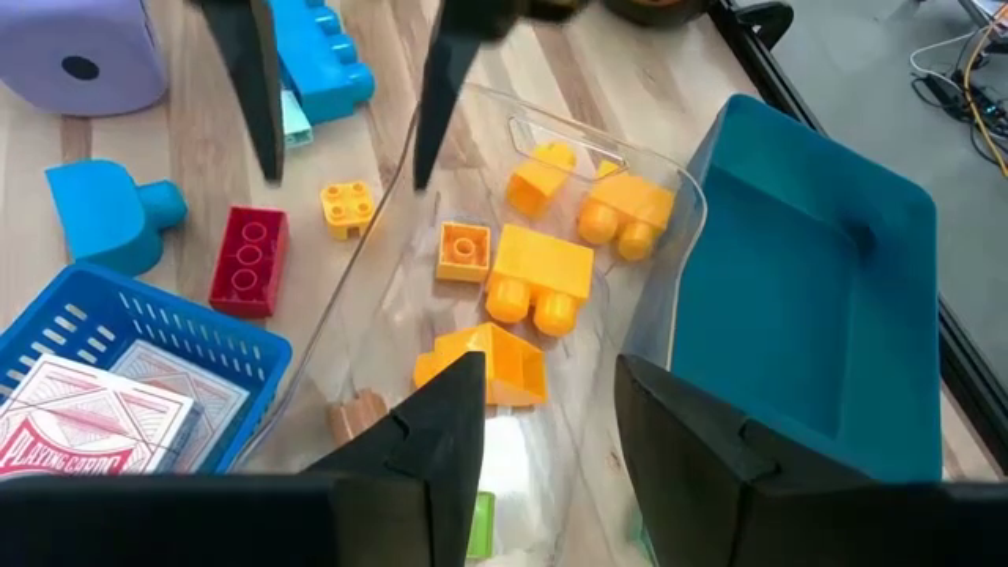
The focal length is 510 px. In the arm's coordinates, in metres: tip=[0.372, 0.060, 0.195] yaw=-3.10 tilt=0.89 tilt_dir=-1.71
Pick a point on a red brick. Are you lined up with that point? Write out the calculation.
Red brick: at (249, 259)
Where the gripper would land if lowered vertically: (443, 497)
Error right in the picture ≈ -0.128 m
Error up in the picture ≈ 0.127 m
Picture right, in the arm's axes = (cos(yaw), sin(yaw)) = (cos(-3.10), sin(-3.10)) = (-0.999, -0.042)
Picture up, in the arm's axes = (-sin(yaw), cos(yaw)) = (0.042, -0.999)
Move = error right × picture right + error up × picture up = -0.128 × (-0.999, -0.042) + 0.127 × (0.042, -0.999) = (0.133, -0.121) m
Target = tip + move = (0.372, 0.060) + (0.133, -0.121) = (0.505, -0.061) m
Length of the move = √(0.133² + (-0.121)²) = 0.180 m
Lined up (within 0.02 m)? 0.180 ≥ 0.02, so no
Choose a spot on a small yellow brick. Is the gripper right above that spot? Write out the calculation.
Small yellow brick: at (348, 205)
Where the gripper would land if lowered vertically: (443, 497)
Error right in the picture ≈ -0.077 m
Error up in the picture ≈ 0.173 m
Picture right, in the arm's axes = (cos(yaw), sin(yaw)) = (cos(-3.10), sin(-3.10)) = (-0.999, -0.042)
Picture up, in the arm's axes = (-sin(yaw), cos(yaw)) = (0.042, -0.999)
Move = error right × picture right + error up × picture up = -0.077 × (-0.999, -0.042) + 0.173 × (0.042, -0.999) = (0.084, -0.170) m
Target = tip + move = (0.372, 0.060) + (0.084, -0.170) = (0.456, -0.110) m
Length of the move = √(0.084² + (-0.170)²) = 0.190 m
Lined up (within 0.02 m)? 0.190 ≥ 0.02, so no
